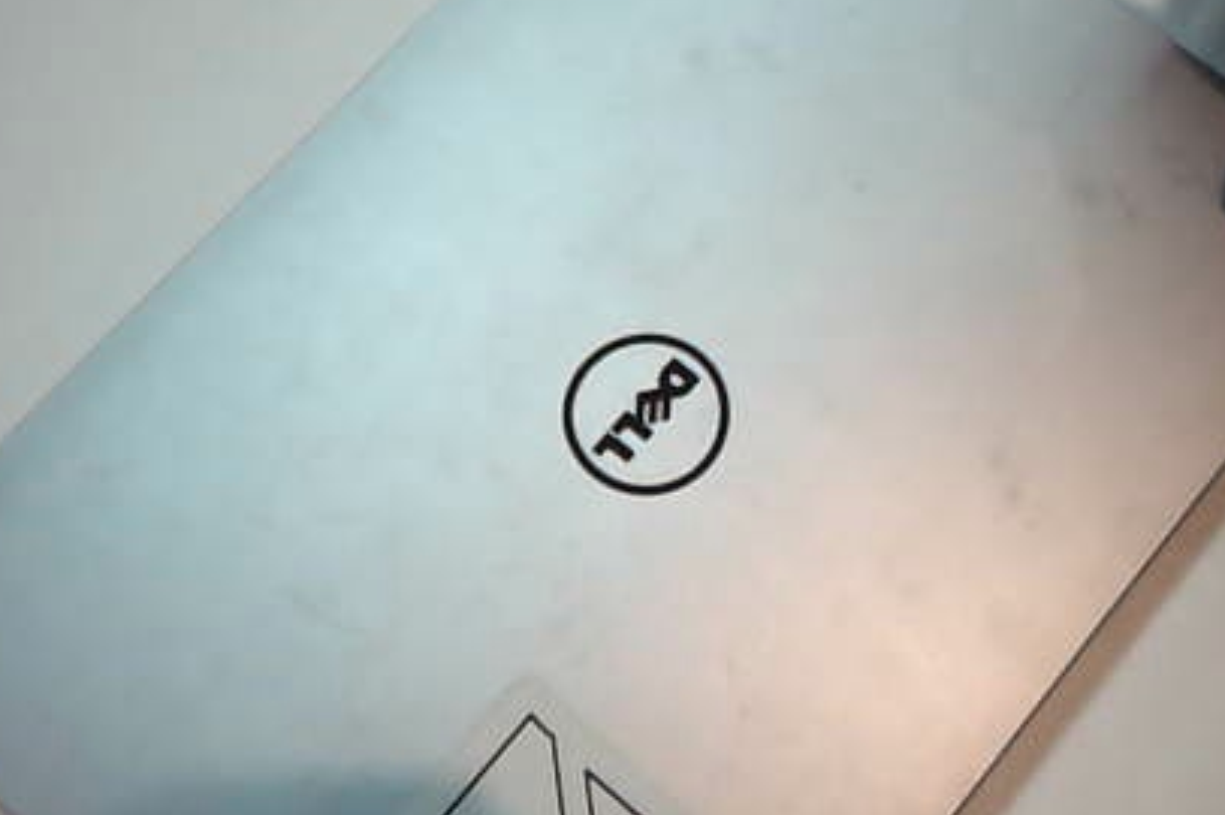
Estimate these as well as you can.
width (the round dark logo seen at (650, 412)) - 39 mm
distance from camera to the silver laptop seen at (623, 478) - 325 mm
